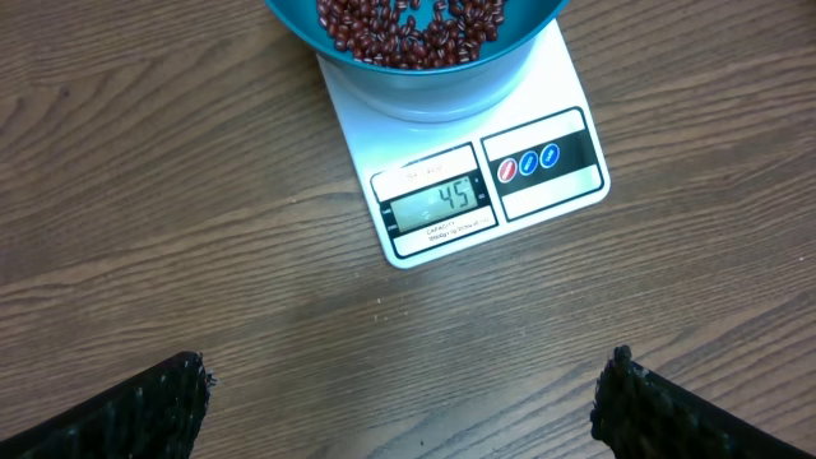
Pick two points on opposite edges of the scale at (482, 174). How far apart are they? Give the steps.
Physical size ≈ 15.1 cm
Opposite edges: (355, 166), (582, 89)
Size in pixels = √((582 − 355)² + (166 − 89)²) = 240 px
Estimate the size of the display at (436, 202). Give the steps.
Physical size ≈ 5.0 cm
Opposite edges: (396, 217), (471, 190)
Size in pixels = √((471 − 396)² + (217 − 190)²) = 80 px
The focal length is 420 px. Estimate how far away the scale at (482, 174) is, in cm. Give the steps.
Distance from the camera = focal length × physical size / size in pixels = 420 × 15.1 / 240 = 26.4 cm
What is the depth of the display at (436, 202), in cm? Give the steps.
Distance from the camera = focal length × physical size / size in pixels = 420 × 5.0 / 80 = 26.2 cm
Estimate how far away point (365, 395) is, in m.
0.271
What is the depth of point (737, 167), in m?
0.281
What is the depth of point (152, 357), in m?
0.271
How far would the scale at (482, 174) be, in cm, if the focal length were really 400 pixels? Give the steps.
Distance from the camera = focal length × physical size / size in pixels = 400 × 15.1 / 240 = 25.2 cm
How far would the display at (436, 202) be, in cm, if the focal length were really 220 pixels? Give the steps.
Distance from the camera = focal length × physical size / size in pixels = 220 × 5.0 / 80 = 13.8 cm
